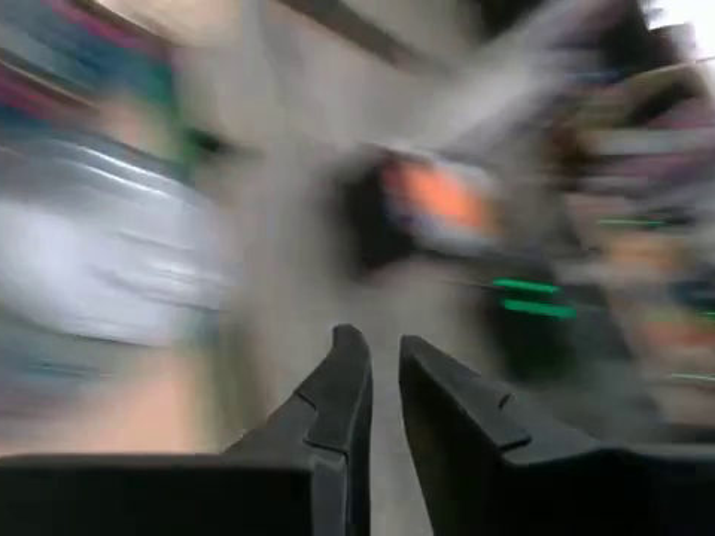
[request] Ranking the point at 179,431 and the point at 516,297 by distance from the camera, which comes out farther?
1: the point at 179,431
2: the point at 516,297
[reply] 2
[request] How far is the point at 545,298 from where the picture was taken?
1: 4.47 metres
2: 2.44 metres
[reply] 2
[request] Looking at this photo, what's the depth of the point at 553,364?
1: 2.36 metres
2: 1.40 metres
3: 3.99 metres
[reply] 1
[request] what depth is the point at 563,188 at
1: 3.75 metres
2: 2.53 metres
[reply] 2
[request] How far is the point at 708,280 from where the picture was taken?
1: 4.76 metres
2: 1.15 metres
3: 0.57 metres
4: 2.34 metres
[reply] 4
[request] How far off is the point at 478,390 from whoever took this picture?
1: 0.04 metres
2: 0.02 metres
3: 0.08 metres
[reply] 3
